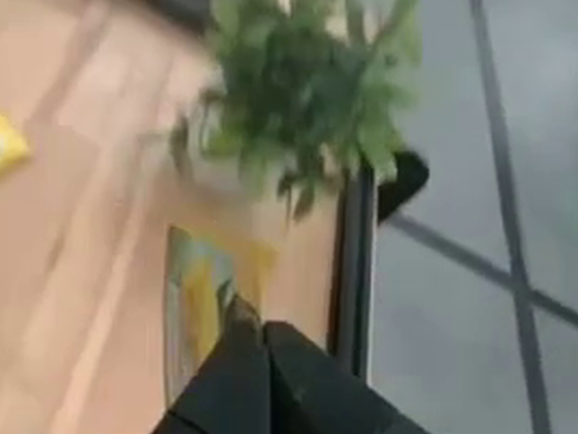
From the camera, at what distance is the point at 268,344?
98 millimetres

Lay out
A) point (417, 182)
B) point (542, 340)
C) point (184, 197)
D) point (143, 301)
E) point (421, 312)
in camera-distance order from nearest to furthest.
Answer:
point (143, 301) < point (184, 197) < point (417, 182) < point (421, 312) < point (542, 340)

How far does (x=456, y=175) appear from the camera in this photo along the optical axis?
95.03 inches

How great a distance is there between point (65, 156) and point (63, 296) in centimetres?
10.2

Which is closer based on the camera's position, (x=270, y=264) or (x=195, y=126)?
(x=195, y=126)

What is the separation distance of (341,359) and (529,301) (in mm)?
1903

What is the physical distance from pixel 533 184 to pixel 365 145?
239.1 cm

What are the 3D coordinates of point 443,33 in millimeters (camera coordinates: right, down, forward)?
(612, -746, 3015)

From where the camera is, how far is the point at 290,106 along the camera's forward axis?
42.3 centimetres

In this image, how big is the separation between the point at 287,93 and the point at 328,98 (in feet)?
0.08

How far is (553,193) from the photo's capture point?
8.902ft

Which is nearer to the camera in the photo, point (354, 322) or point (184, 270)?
point (184, 270)

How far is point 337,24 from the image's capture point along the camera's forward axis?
445 millimetres

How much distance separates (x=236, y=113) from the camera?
422 mm

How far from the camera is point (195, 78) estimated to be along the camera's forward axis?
1.823 feet

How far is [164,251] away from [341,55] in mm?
161

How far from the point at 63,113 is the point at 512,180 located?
2.35 m

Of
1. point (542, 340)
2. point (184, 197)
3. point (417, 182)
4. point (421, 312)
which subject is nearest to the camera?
point (184, 197)

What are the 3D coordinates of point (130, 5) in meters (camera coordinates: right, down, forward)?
(-0.129, -0.172, 0.560)

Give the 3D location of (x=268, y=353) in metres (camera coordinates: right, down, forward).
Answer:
(-0.003, 0.018, 0.094)

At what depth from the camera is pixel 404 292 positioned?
6.275 ft

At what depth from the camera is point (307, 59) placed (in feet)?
1.38

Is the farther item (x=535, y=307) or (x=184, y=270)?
(x=535, y=307)
